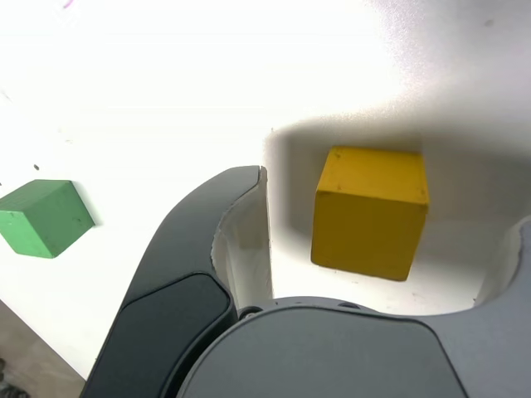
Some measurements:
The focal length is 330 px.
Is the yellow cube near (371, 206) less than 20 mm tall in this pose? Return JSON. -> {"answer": false}
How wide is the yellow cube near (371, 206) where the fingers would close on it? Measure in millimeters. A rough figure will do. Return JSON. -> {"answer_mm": 40}
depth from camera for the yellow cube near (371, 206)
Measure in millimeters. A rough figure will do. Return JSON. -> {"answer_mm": 120}
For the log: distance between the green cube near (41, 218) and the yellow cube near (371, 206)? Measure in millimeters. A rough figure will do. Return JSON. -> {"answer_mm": 207}
